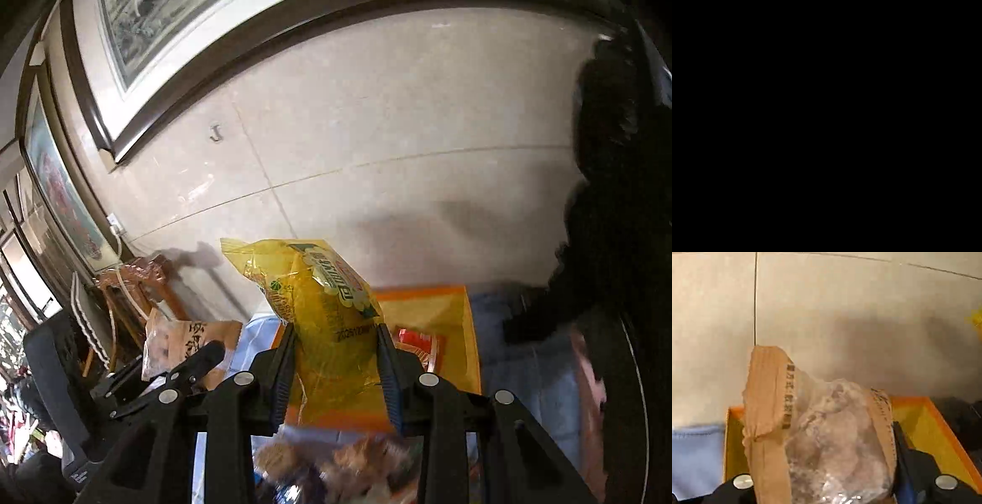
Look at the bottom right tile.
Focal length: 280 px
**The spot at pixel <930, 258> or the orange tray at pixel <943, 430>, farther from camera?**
the orange tray at pixel <943, 430>

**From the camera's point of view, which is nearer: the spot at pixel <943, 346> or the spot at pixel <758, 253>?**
the spot at pixel <758, 253>

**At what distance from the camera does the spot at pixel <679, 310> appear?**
~0.344 m

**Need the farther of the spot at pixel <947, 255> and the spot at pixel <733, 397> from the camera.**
the spot at pixel <733, 397>

